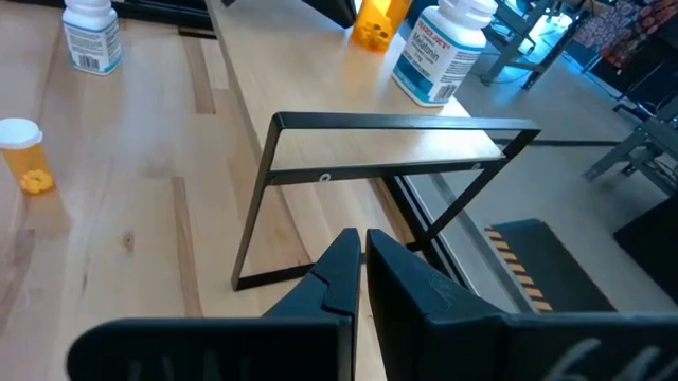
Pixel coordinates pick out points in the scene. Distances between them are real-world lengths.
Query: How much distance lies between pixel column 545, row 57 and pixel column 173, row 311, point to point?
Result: approx 3.87 metres
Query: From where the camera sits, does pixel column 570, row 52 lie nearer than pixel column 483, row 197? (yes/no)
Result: no
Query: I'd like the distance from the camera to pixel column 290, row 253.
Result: 0.32 metres from the camera.
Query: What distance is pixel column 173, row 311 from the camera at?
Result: The depth is 0.25 metres.
